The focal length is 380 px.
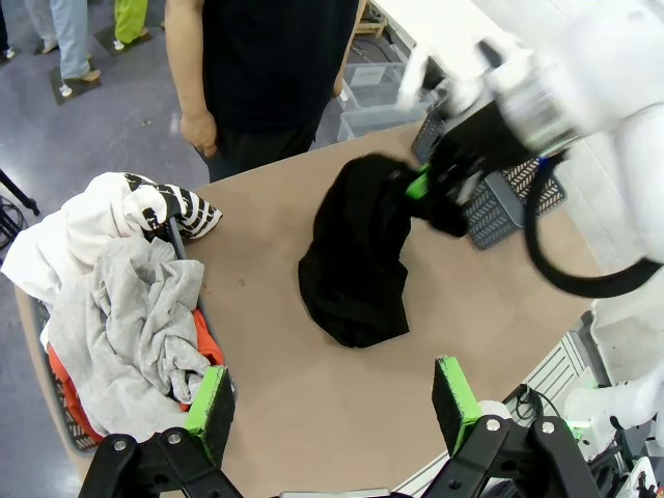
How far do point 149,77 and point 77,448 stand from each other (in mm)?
2023

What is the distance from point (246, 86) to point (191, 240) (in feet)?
1.052

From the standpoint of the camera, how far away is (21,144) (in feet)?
4.668

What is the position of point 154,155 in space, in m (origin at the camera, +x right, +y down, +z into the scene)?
(-0.834, -0.446, 1.599)

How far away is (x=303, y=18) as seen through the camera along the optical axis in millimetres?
570

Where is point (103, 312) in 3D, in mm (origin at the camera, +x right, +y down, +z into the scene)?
(-255, 71, 363)

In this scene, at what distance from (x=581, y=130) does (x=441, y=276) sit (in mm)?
457

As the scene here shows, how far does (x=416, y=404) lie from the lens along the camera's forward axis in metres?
0.566

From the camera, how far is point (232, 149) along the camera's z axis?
857 millimetres

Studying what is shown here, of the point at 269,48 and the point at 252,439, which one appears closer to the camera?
the point at 252,439

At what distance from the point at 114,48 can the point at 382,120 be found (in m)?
1.713

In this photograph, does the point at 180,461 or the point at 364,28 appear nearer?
the point at 180,461

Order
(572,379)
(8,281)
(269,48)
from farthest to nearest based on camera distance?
(8,281) > (572,379) > (269,48)

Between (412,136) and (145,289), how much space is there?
2.133 feet

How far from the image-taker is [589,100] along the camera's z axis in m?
0.215

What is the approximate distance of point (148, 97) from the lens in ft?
5.652

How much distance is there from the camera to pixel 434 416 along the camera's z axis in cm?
56.3

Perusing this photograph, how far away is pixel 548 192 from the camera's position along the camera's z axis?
73.0 centimetres

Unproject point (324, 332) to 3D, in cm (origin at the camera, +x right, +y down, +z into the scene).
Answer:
(-1.0, 13.0, 57.8)

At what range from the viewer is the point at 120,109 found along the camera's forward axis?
1.656 meters

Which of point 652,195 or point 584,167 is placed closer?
point 652,195

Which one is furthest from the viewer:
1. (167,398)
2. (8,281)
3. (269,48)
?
(8,281)

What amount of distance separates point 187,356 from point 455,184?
321 millimetres
